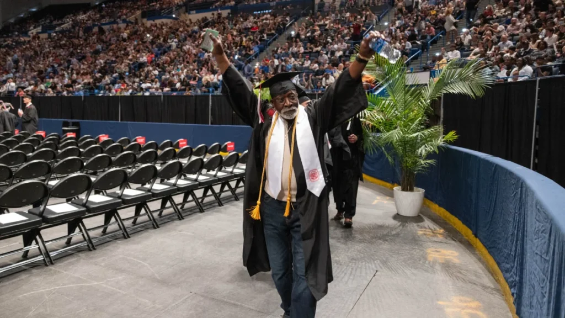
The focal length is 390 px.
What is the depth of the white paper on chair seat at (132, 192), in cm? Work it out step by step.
Endpoints: (124, 189), (143, 193)
Real size ≈ 26.7 cm
Size in the image = sqrt((143 - 124)^2 + (193 - 189)^2) = 19 px
Depth = focal length * real size / size in the image = 390 * 26.7 / 19 = 548.1 cm
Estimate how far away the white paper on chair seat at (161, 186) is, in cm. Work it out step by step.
Endpoints: (152, 185), (170, 187)
Real size ≈ 26.2 cm
Size in the image = sqrt((170 - 152)^2 + (187 - 185)^2) = 18 px
Depth = focal length * real size / size in the image = 390 * 26.2 / 18 = 567.7 cm
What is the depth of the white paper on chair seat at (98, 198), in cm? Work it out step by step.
Endpoints: (87, 198), (113, 198)
Real size ≈ 31.2 cm
Size in the image = 113 - 87 = 26 px
Depth = focal length * real size / size in the image = 390 * 31.2 / 26 = 468.0 cm
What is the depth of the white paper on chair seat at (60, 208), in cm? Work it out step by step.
Endpoints: (46, 206), (78, 209)
Real size ≈ 35.8 cm
Size in the image = sqrt((78 - 46)^2 + (209 - 206)^2) = 32 px
Depth = focal length * real size / size in the image = 390 * 35.8 / 32 = 436.3 cm
